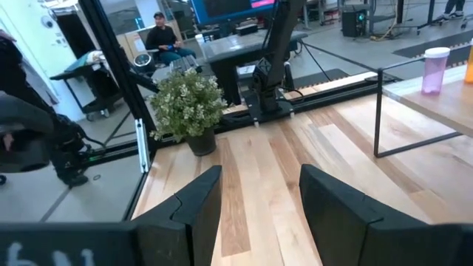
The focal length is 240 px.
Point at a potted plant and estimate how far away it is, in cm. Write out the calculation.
Pixel: (188, 104)
Endpoints: (179, 140), (196, 71)
Size in pixels = sqrt((196 - 179)^2 + (140 - 71)^2) = 71 px
Actual size ≈ 16.2 cm
Distance from the camera = focal length * actual size / size in pixels = 240 * 16.2 / 71 = 54.8 cm
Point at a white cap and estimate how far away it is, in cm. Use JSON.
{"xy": [439, 52], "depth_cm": 32.2}
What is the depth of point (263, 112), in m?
0.716
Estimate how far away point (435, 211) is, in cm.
34.6
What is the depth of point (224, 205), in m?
0.459
